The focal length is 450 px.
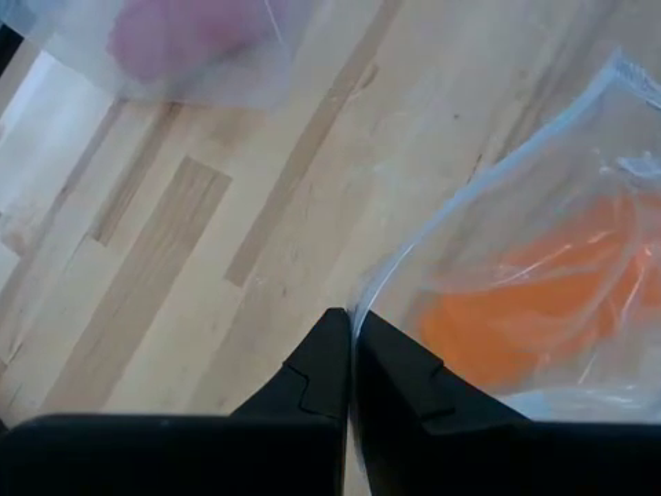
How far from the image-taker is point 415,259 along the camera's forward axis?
0.847 ft

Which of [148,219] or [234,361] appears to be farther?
[148,219]

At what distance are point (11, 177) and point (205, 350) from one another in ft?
0.763

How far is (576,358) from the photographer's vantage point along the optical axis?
0.222m

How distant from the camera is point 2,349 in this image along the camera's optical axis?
302mm

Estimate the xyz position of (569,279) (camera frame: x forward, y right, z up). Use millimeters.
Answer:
(229, 117, -15)

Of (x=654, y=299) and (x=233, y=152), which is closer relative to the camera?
(x=654, y=299)

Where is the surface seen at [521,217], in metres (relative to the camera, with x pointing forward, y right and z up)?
(0.247, 0.101, 0.016)

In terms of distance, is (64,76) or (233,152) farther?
(64,76)

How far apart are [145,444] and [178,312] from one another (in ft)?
0.858

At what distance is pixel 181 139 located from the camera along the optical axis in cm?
31.5

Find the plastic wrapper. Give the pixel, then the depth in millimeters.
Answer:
[565, 262], 232 millimeters

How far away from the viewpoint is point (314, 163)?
11.29 inches

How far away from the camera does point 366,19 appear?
304mm

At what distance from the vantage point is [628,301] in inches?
8.76

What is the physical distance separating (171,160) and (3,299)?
167 mm

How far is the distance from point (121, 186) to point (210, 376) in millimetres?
156

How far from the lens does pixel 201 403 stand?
0.262 metres
